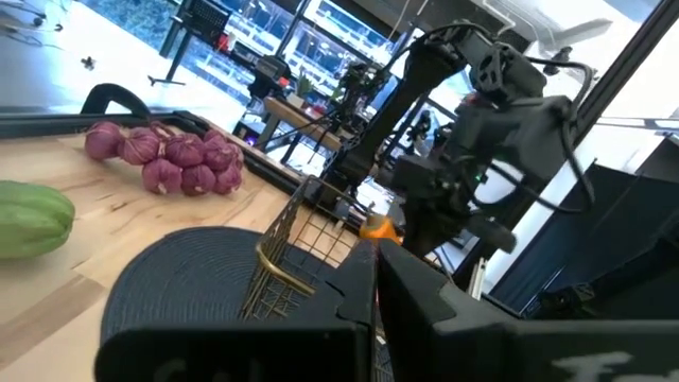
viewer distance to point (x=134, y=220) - 0.394 meters.
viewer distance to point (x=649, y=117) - 3.145 meters.
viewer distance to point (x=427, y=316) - 0.061 meters.
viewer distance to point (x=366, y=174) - 0.732 meters.
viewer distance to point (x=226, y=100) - 4.123 meters.
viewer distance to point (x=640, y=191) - 2.713 meters.
